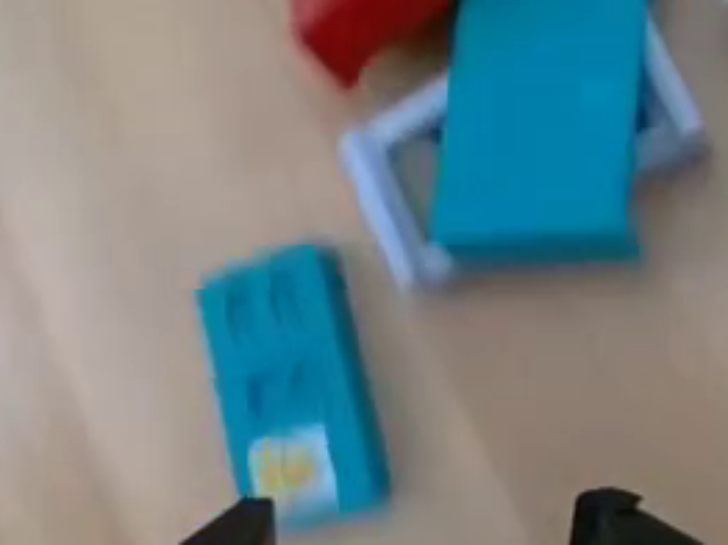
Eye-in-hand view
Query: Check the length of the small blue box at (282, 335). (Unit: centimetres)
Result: About 5.6 centimeters
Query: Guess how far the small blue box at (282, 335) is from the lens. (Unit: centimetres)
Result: About 19.0 centimeters
